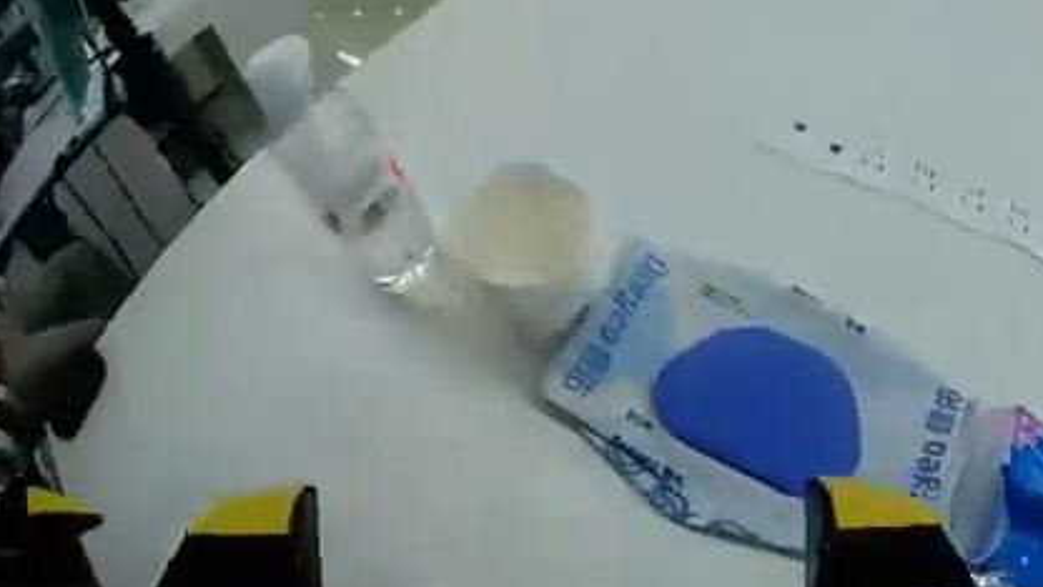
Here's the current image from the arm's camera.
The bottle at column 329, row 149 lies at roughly 0.249 meters from the camera.
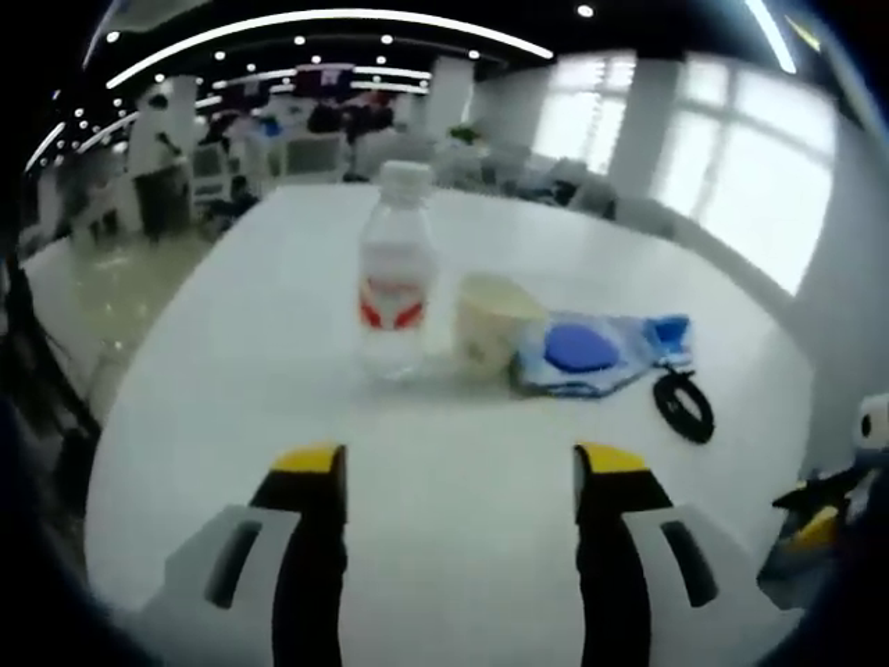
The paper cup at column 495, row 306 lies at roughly 0.230 meters from the camera.
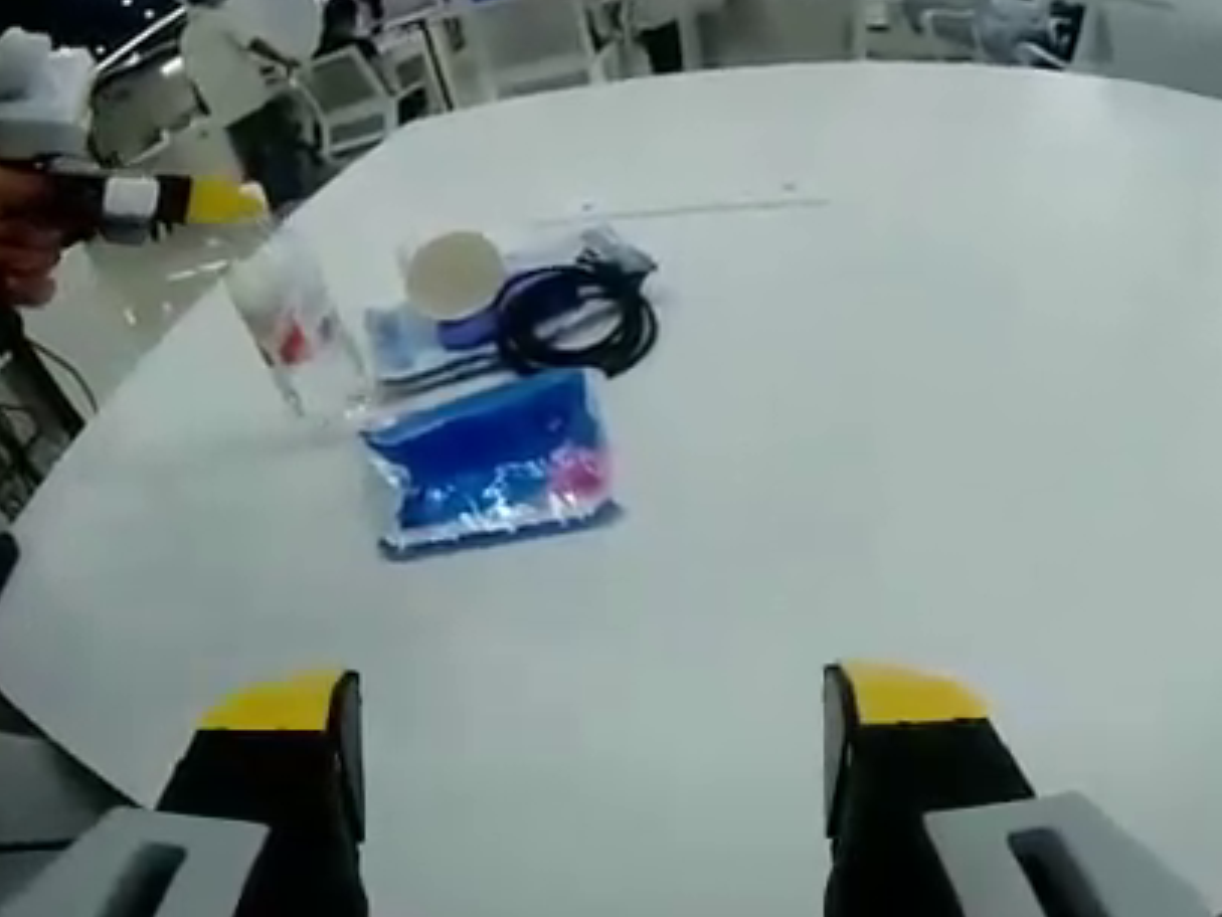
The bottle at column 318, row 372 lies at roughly 0.375 meters from the camera.
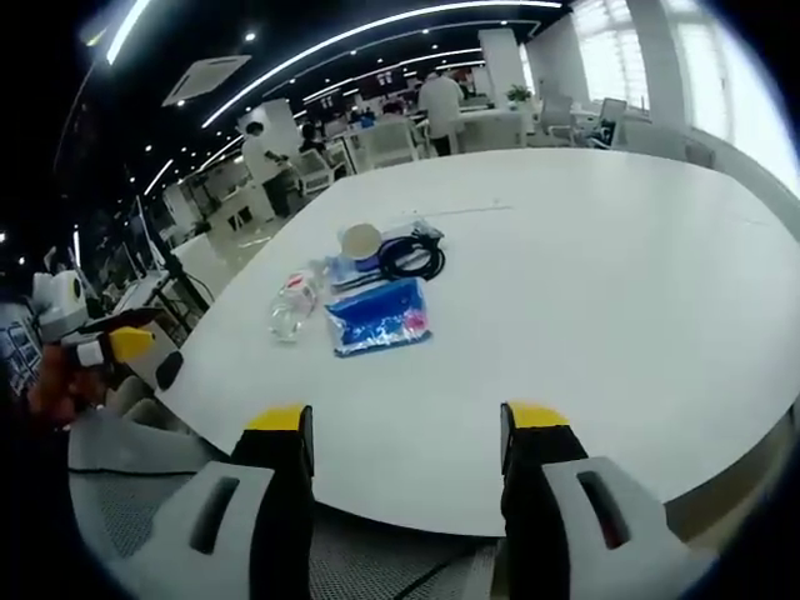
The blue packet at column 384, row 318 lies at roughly 0.345 meters from the camera.
